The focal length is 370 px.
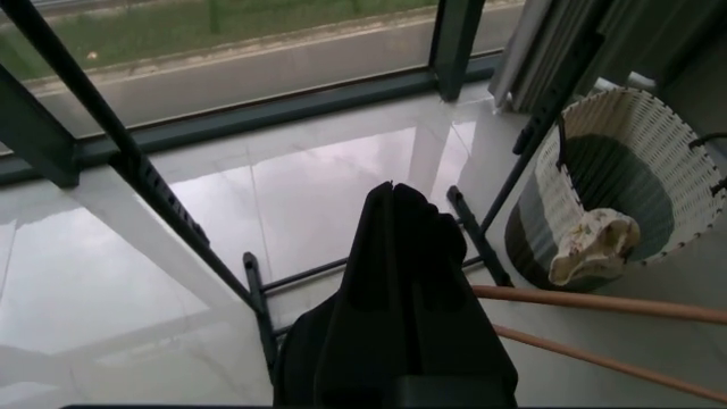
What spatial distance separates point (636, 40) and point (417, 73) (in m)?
0.804

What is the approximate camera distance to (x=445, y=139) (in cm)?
142.2

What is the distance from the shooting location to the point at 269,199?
1.273 meters

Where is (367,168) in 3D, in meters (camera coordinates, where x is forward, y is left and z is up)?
(1.347, -0.031, 0.135)

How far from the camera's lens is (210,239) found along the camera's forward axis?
119.2 cm

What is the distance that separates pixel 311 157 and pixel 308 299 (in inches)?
20.88

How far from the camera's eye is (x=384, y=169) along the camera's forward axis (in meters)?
1.345

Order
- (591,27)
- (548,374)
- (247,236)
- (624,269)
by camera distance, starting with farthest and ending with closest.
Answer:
(247,236), (548,374), (624,269), (591,27)

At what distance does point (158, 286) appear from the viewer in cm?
110.5

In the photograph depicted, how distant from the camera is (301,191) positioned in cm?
129.1

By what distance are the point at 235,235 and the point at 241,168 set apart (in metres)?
0.269

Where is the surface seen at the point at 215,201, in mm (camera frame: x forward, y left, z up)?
(1266, 491, 14)

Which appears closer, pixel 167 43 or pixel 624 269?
pixel 624 269

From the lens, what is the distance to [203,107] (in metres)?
1.379

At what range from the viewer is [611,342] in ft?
3.427

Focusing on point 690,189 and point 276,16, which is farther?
point 276,16

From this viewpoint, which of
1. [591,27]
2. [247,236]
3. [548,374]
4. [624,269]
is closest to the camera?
[591,27]

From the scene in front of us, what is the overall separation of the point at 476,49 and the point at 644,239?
0.987 metres

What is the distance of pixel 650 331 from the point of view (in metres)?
1.062

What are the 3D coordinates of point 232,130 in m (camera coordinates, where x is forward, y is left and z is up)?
(1.393, 0.477, 0.285)

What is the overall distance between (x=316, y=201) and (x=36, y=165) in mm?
889

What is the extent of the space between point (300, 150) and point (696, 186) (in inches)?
44.78

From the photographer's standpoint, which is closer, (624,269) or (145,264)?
(624,269)
